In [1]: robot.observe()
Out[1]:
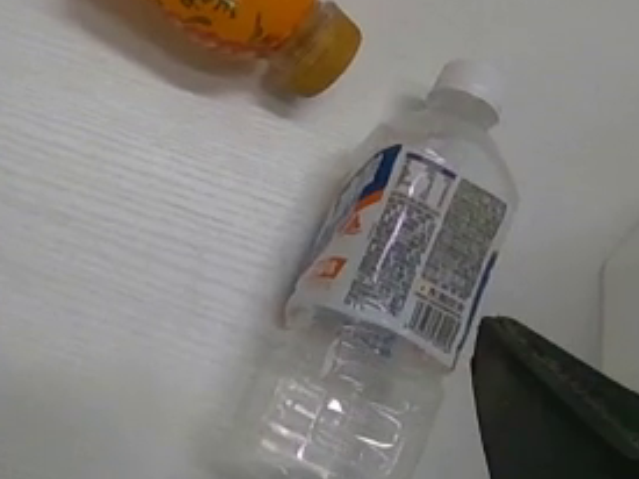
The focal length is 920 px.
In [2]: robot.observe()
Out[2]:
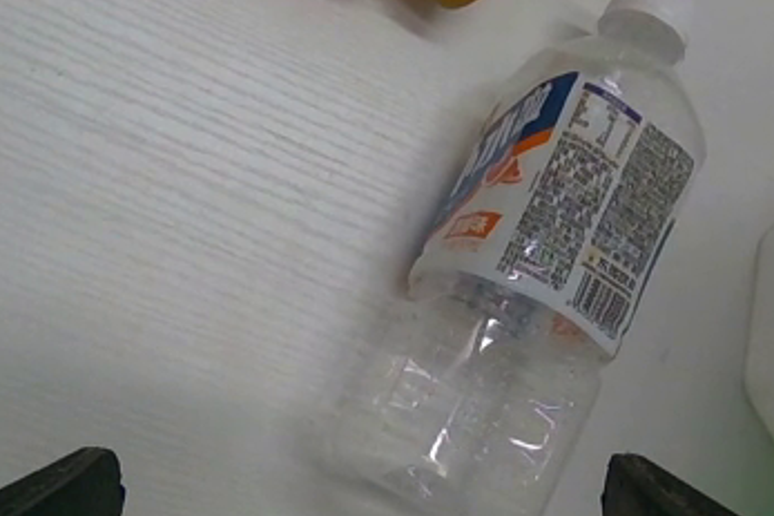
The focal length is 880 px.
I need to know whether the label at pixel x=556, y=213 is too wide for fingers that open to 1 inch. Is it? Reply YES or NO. YES
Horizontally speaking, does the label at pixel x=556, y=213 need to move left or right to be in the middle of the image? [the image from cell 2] left
